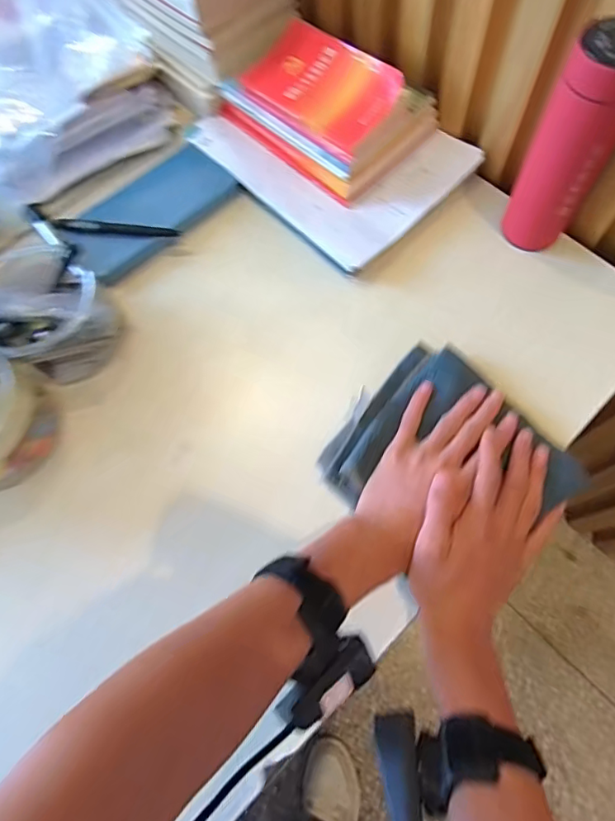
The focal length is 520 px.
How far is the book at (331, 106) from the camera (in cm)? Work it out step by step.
Edges: (271, 46), (389, 134)
Actual size ≈ 16.4 cm
Apparent size = √((389 − 271)² + (134 − 46)²) = 147 px
Distance = focal length × actual size ÷ apparent size = 520 × 16.4 ÷ 147 = 58.0 cm
